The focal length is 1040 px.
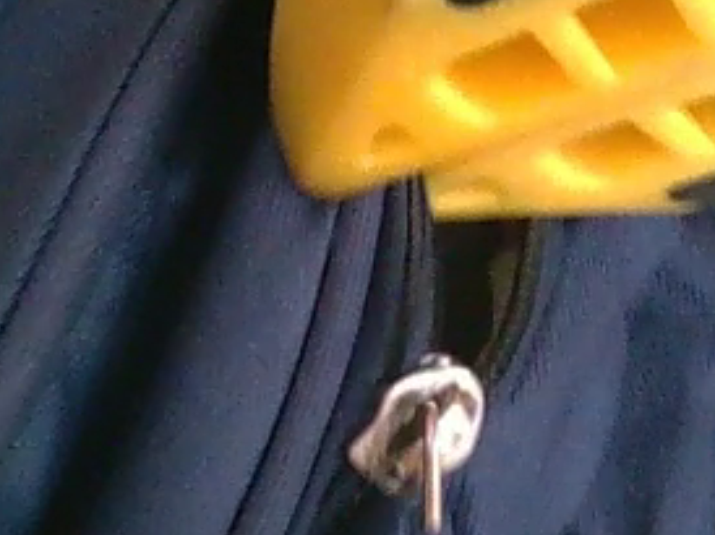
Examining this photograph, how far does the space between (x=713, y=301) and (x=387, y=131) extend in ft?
0.225

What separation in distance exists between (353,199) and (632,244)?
0.047 metres

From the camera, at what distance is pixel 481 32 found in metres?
0.081

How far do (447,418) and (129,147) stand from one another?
42 millimetres

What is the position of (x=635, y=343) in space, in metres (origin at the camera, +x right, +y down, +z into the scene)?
(0.039, 0.010, 0.141)

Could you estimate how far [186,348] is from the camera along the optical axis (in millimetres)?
99

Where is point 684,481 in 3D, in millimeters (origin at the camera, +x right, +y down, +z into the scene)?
(45, 30, 140)

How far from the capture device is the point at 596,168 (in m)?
0.104

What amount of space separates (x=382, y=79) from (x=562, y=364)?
0.174 feet

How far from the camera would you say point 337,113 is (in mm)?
94

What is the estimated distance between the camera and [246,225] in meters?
0.104

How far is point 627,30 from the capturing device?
83mm

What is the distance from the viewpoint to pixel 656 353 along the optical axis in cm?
14.2

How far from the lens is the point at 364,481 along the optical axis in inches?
4.05

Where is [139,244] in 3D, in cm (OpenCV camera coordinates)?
(-2.2, -0.2, 10.6)

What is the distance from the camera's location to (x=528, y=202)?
0.357 ft

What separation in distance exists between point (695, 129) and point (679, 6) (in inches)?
0.84
